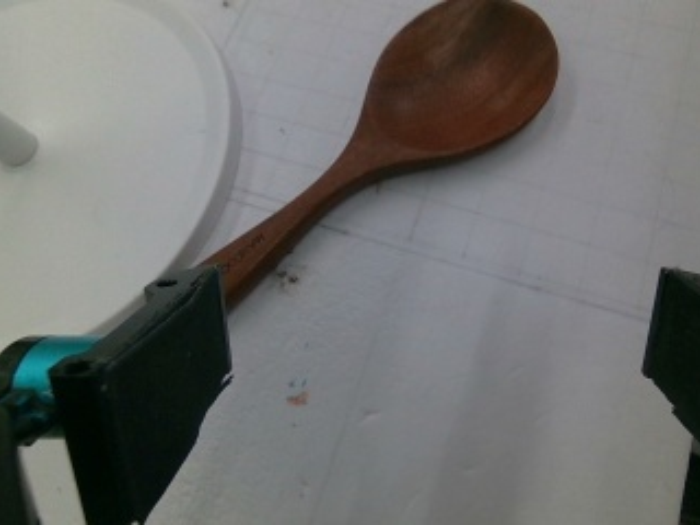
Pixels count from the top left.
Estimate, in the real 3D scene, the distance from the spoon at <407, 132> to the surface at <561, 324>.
approximately 10.3 cm
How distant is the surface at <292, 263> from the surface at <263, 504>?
approximately 9.5 cm
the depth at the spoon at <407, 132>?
approximately 20.5 cm
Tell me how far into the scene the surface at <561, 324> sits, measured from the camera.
approximately 18.2 cm
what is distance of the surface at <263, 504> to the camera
approximately 18.1 cm
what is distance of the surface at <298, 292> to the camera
approximately 20.4 cm
